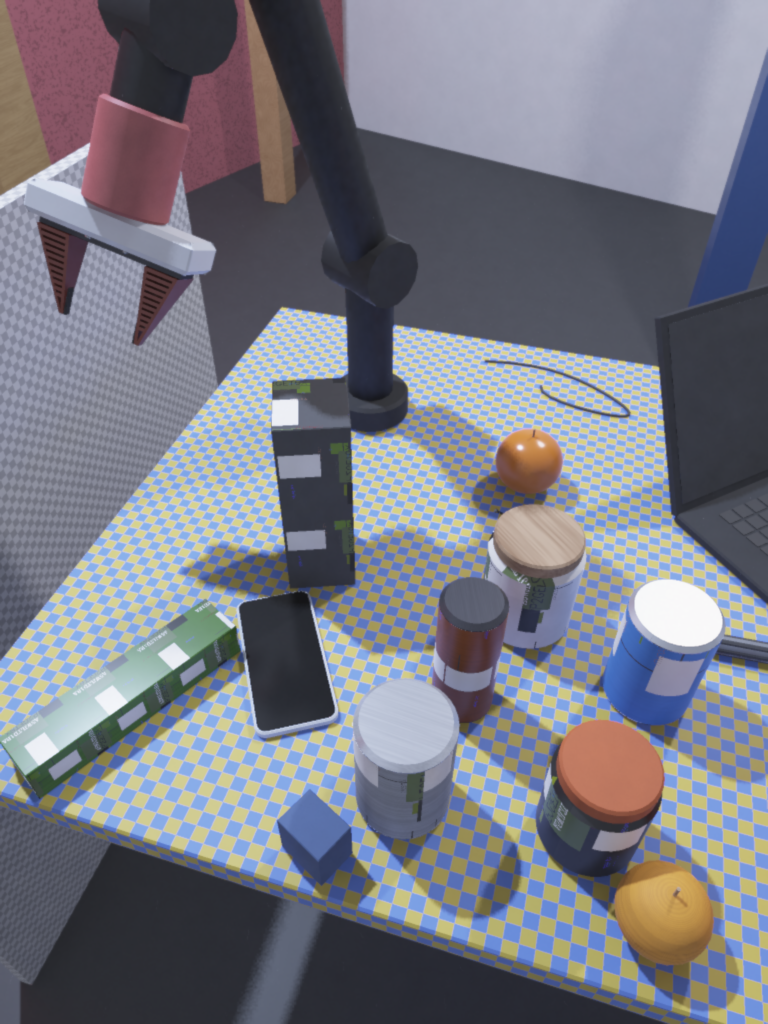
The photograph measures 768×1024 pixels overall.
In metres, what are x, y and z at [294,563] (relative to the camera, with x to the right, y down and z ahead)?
(-0.086, 0.049, 0.734)

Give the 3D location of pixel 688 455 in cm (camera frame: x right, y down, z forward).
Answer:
(32.1, -6.0, 80.9)

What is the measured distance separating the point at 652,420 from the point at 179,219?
71.1 cm

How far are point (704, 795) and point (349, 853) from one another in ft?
0.930

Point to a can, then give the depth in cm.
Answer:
(404,757), 51.0 cm

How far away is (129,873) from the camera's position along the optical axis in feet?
4.093

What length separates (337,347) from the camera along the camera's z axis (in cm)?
108.3

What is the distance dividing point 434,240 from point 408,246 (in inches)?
90.65

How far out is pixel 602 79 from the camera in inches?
123.13

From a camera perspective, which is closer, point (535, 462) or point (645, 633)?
point (645, 633)

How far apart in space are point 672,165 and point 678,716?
312.1cm

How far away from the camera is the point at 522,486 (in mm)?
831

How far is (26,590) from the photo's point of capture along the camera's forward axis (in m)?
0.933

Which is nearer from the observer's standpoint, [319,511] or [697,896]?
[697,896]

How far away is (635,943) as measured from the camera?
1.645ft

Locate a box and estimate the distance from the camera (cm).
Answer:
(315, 480), 66.4 cm

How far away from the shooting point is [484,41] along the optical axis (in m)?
3.316

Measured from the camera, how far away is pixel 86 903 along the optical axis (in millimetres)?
1214

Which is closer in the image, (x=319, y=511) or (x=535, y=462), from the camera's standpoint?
(x=319, y=511)
